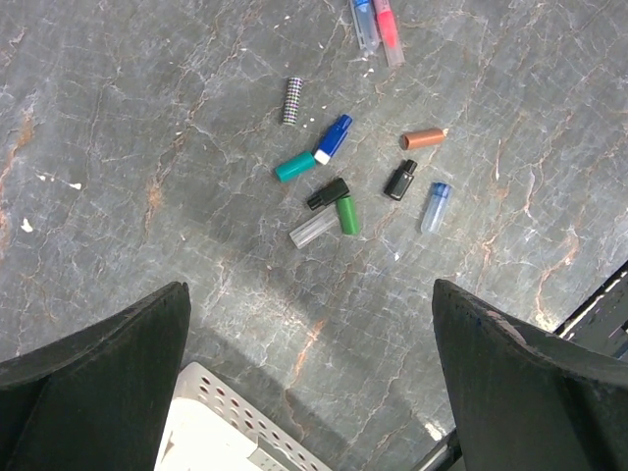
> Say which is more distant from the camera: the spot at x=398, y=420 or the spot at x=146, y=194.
the spot at x=398, y=420
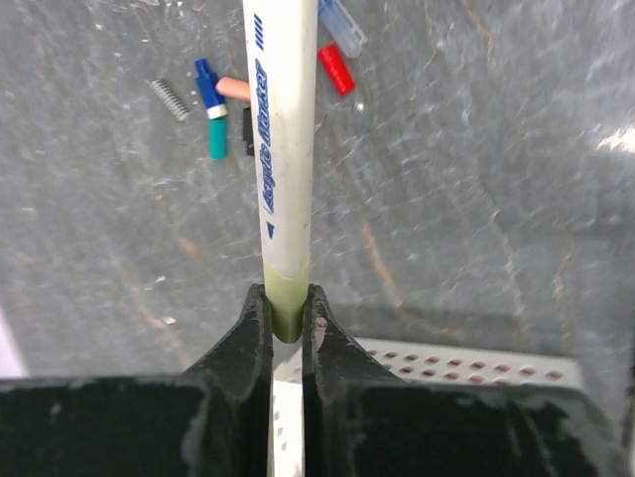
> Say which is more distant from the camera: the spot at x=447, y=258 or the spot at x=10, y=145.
the spot at x=10, y=145
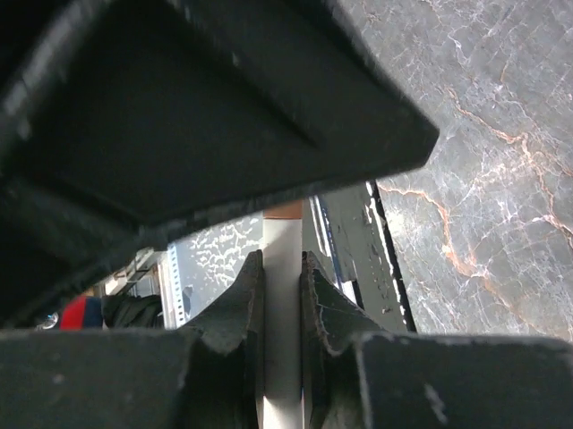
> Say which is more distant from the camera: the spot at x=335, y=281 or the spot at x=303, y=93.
the spot at x=335, y=281
